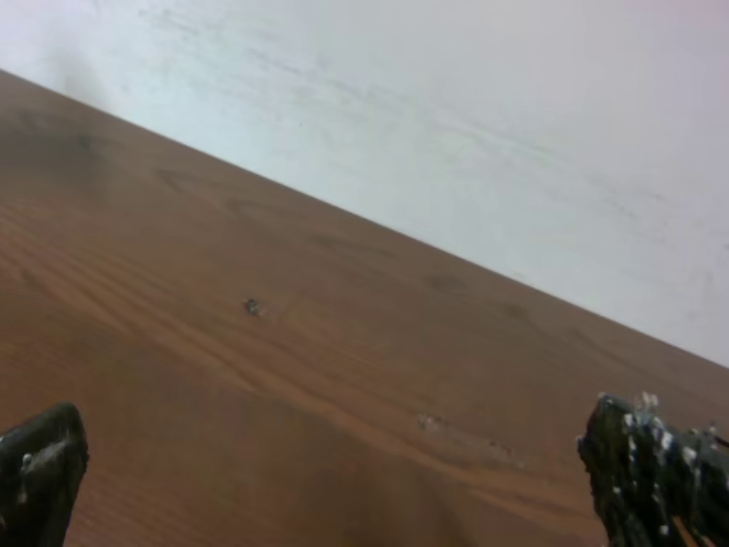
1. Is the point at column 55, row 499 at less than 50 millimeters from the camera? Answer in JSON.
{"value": false}
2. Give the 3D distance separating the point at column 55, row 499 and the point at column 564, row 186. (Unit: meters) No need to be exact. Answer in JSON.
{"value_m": 0.57}
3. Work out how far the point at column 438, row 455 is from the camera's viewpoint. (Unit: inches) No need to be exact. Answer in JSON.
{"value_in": 13}
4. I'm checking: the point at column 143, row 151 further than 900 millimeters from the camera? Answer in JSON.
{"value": false}
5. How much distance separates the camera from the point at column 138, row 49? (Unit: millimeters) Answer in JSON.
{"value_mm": 603}
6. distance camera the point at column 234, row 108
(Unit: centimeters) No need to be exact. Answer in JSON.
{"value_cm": 61}
